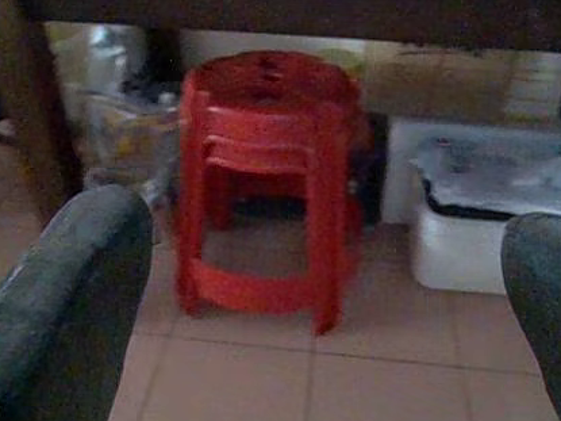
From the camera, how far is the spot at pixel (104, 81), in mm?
1226
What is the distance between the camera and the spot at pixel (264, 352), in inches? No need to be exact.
40
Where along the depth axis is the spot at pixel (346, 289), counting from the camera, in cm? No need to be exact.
114
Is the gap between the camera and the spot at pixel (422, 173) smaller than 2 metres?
yes
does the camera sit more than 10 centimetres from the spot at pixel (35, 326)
no
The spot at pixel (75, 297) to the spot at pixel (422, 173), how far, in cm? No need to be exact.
104
